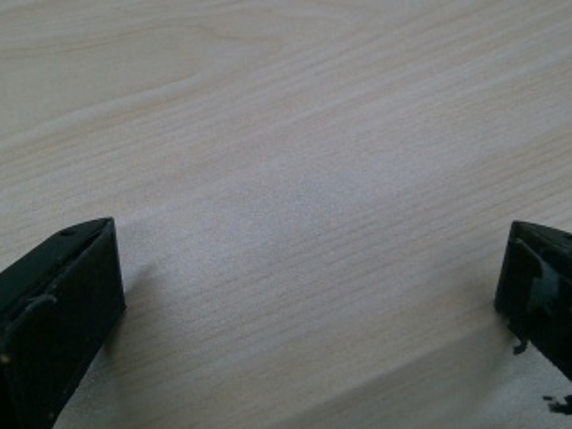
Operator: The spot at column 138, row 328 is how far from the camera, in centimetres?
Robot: 9.8
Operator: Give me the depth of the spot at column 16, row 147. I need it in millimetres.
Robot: 121
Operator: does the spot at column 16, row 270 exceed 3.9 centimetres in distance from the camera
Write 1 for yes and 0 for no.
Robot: 1
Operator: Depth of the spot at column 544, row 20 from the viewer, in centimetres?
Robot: 14.7
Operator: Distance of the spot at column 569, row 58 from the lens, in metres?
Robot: 0.138
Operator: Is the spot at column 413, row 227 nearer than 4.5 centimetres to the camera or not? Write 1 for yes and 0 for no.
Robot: 0
